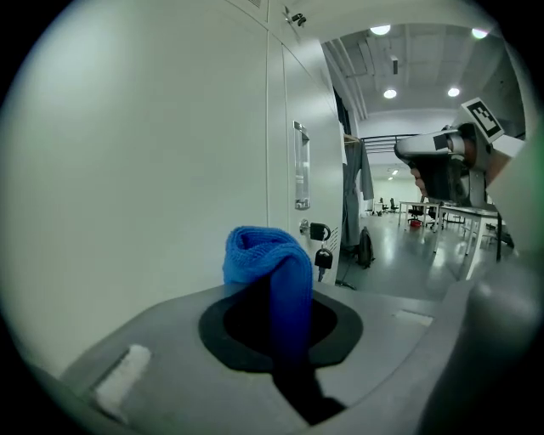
How far away from the viewer does the surface at x=204, y=177 sit?
A. 11.9 inches
B. 2.6 inches
C. 5.6 inches
D. 25.2 inches
B
How far away from the viewer does the surface at x=309, y=154 sit?
A. 9.6 inches
B. 4.4 inches
C. 14.3 inches
D. 6.5 inches
D
How far away from the viewer does the surface at x=359, y=199 sit?
A. 39.4 inches
B. 26.3 inches
A
How far away from the viewer does the surface at x=285, y=239 sit?
A. 6.4 inches
B. 3.3 inches
C. 12.5 inches
D. 1.7 inches
B
How far away from the viewer does the surface at x=356, y=263 sit?
A. 13.4 inches
B. 27.1 inches
C. 54.8 inches
D. 6.6 inches
C
How far away from the viewer does the surface at x=223, y=109 sit?
A. 5.7 inches
B. 2.7 inches
C. 12.0 inches
B
How far is the surface at x=189, y=236 from where the picture was taken?
A. 5.3 inches
B. 2.5 inches
C. 1.1 inches
B
Tell me the distance between the surface at x=189, y=236 and the surface at x=285, y=239.
A. 1.2 inches
B. 4.5 inches
C. 8.8 inches
D. 2.3 inches
D
